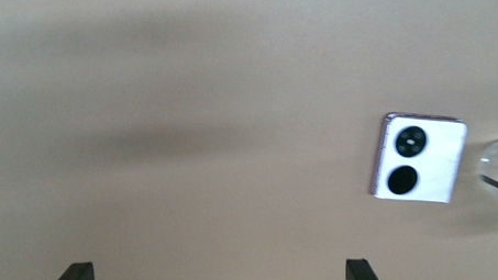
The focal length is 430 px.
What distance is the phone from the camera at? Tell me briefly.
In camera coordinates, the phone has a depth of 0.405 m.
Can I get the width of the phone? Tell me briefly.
The true width of the phone is 0.080 m.
